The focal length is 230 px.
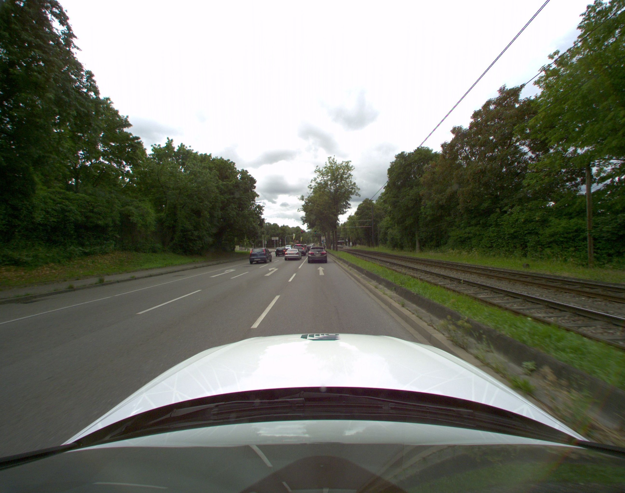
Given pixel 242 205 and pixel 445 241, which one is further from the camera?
pixel 242 205

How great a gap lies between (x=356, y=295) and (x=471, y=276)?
7.42 meters

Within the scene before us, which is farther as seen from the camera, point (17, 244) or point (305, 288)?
point (17, 244)

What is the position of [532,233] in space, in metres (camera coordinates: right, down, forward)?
(14.22, -0.78, 15.44)

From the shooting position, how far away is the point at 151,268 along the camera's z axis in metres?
18.0

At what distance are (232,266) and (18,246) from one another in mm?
12039

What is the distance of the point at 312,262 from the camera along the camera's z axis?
22.9 m

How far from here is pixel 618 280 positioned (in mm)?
8449

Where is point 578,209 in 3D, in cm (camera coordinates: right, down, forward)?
(1493, -199, 1335)

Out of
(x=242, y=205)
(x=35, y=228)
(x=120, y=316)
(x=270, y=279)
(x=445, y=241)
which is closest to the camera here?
(x=120, y=316)

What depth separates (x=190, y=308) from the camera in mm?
6005

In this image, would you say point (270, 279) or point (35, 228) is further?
point (35, 228)

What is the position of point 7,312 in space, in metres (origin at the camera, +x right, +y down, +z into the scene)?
(-8.54, 1.83, 6.46)

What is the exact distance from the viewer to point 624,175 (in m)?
11.2

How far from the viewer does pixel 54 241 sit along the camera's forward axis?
14.2 metres

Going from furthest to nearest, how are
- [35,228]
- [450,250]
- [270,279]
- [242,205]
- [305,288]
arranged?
[242,205]
[450,250]
[35,228]
[270,279]
[305,288]

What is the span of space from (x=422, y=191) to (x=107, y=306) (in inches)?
1192

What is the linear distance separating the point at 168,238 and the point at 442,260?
26.1 meters

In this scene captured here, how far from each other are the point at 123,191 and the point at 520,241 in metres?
33.5

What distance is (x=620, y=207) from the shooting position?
10559 mm

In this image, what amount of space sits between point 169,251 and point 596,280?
30.6 metres

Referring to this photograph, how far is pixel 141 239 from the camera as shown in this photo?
2146 centimetres

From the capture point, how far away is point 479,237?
20.3 meters
